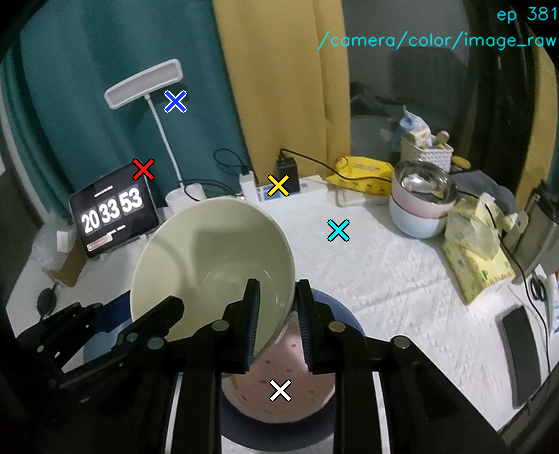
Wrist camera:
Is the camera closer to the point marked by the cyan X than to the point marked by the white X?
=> No
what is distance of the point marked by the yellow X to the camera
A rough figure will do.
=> 0.48 m
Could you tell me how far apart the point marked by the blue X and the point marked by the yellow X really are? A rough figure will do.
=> 0.30 m
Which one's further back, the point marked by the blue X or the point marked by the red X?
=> The point marked by the red X
